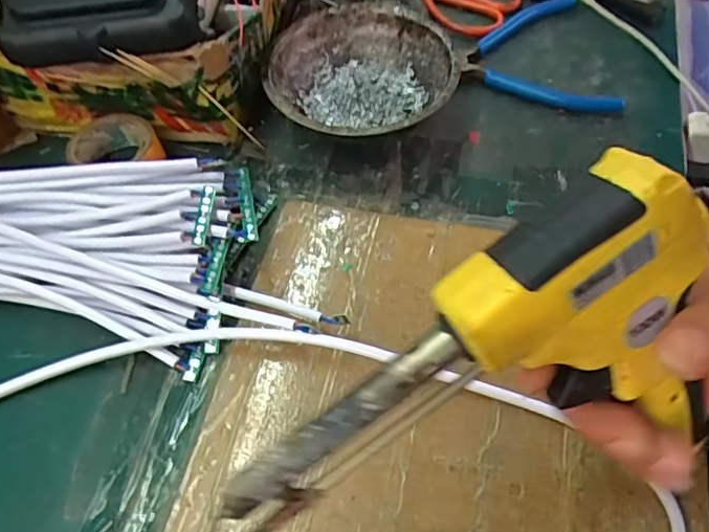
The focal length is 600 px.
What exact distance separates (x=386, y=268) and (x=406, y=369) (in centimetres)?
18.5

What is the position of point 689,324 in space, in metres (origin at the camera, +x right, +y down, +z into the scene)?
(0.111, 0.019, 0.182)

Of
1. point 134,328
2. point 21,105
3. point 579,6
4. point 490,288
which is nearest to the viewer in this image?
point 490,288

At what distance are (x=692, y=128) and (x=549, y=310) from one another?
1.307ft

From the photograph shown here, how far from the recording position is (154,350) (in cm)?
34.5

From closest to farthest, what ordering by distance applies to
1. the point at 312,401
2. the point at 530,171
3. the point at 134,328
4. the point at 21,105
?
the point at 312,401 < the point at 134,328 < the point at 530,171 < the point at 21,105

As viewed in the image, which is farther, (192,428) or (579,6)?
(579,6)

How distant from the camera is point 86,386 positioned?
343mm

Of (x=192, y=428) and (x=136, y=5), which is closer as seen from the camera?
(x=192, y=428)

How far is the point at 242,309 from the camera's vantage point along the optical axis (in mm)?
340

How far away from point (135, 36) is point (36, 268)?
0.144m

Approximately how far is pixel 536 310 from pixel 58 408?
27.4 cm

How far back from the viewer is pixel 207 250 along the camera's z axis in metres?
0.350

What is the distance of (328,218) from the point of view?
0.389 meters

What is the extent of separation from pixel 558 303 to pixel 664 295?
0.047 m

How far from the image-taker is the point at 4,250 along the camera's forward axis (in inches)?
14.23

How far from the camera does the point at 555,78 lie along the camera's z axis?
0.450m

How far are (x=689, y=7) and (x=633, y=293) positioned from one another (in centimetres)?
44.3

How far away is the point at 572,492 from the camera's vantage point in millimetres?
277

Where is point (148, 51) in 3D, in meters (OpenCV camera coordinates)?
(-0.117, -0.124, 0.387)

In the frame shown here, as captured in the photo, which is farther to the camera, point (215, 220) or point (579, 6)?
point (579, 6)

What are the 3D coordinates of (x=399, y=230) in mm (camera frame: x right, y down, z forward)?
(31, -21, 379)

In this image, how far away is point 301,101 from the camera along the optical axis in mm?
440
